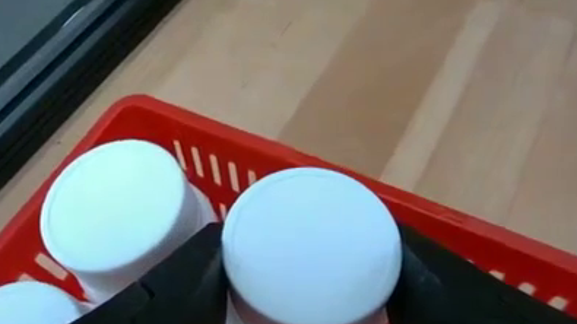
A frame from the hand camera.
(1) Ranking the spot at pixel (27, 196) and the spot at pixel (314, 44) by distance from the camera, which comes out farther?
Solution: The spot at pixel (314, 44).
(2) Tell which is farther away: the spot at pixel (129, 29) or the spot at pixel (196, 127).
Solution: The spot at pixel (129, 29).
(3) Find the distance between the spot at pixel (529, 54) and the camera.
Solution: Around 21.4 centimetres.
